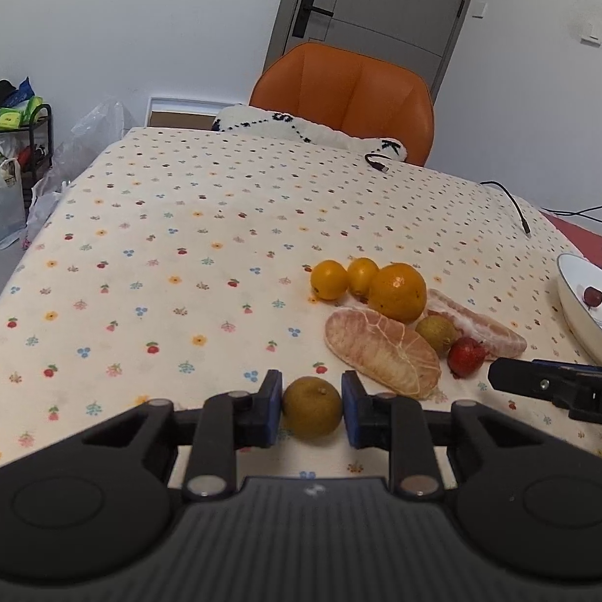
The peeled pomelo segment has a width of 4 cm.
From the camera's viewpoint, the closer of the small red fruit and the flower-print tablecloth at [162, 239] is the small red fruit.
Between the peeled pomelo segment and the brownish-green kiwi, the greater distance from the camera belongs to the peeled pomelo segment.
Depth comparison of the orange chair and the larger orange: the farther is the orange chair.
